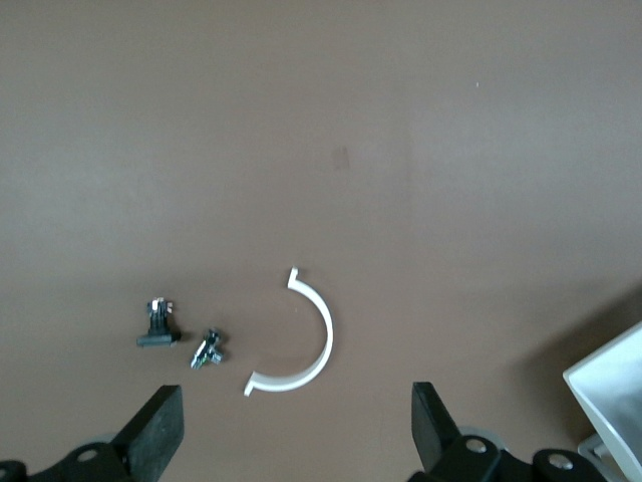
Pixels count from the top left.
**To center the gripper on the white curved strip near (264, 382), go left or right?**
Left.

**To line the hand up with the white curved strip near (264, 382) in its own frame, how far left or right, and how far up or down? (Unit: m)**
0.077 m to the left; 0.171 m down.

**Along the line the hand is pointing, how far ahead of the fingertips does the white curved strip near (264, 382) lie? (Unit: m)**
Around 0.386 m.

